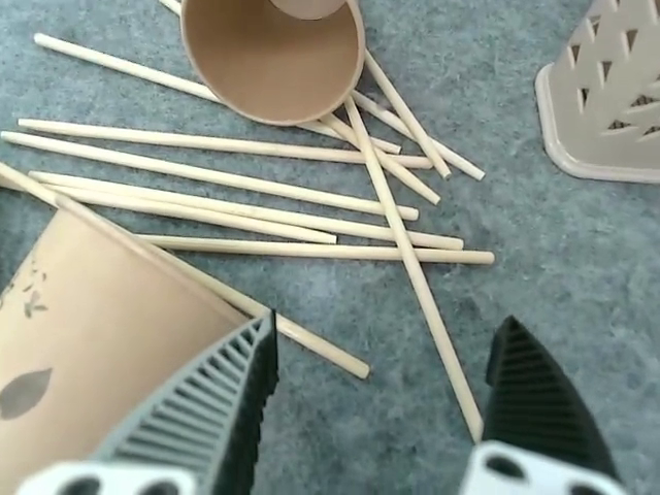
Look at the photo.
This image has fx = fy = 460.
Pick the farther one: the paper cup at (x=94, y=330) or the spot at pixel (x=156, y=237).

the spot at pixel (x=156, y=237)

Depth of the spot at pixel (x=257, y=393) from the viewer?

about 0.102 meters

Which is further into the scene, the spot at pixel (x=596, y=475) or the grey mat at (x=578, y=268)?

the grey mat at (x=578, y=268)

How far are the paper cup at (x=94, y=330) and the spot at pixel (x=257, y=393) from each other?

about 0.049 meters

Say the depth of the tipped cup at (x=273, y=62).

about 0.228 meters

